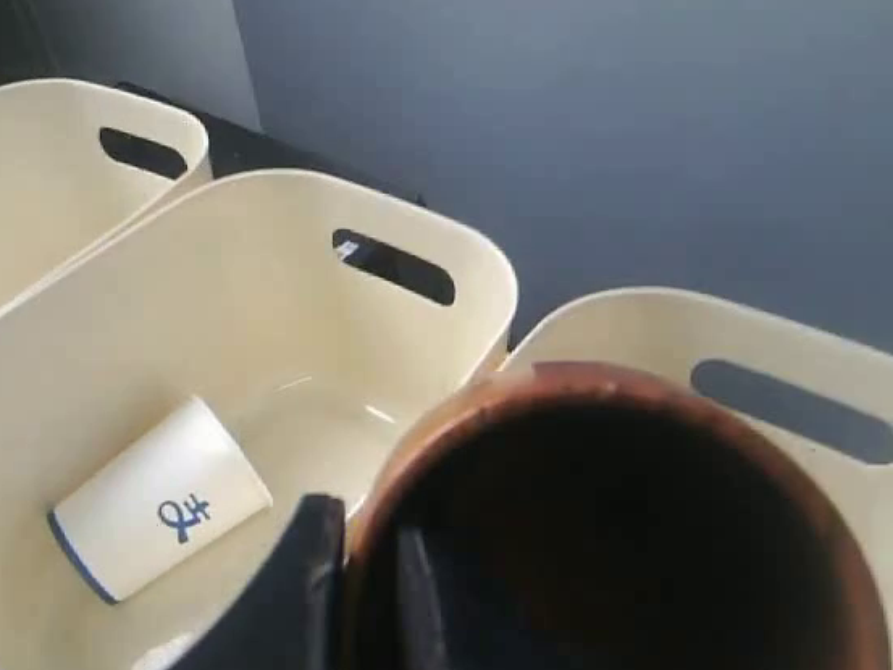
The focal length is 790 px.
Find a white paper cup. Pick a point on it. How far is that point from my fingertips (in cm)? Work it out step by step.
Where the fingertips would meet: at (370, 547), depth ≈ 12.0 cm
White paper cup: at (184, 485), depth ≈ 37.3 cm
Ahead = object depth - fingertip depth = 37.3 - 12.0 = 25.3 cm
Right of the fingertips ≈ -8.8 cm
Down from the fingertips ≈ 3.8 cm
Distance = sqrt(ahead^2 + right^2 + down^2) = sqrt(25.3^2 + (-8.8)^2 + 3.8^2) = 27.1 cm
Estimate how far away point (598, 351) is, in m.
0.328
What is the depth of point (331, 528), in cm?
10.1
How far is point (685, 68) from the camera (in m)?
0.562
